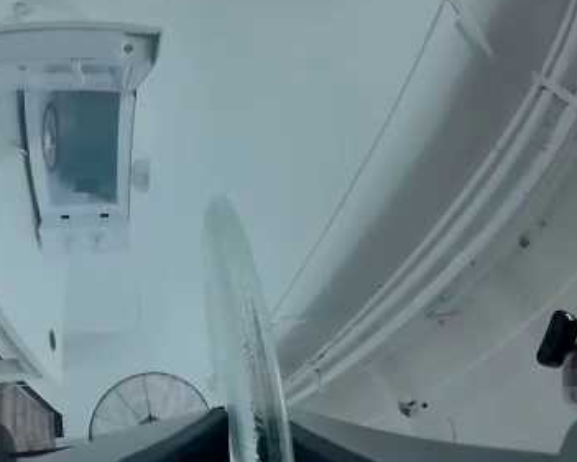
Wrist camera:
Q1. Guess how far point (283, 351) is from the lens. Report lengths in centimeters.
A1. about 256.5 centimeters

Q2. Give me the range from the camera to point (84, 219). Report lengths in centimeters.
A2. about 51.4 centimeters

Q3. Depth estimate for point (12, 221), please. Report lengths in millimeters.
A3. about 312 millimeters

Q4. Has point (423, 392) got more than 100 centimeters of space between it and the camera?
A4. yes

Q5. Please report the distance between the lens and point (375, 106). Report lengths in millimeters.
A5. about 1155 millimeters

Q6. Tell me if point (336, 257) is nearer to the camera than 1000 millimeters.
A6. no

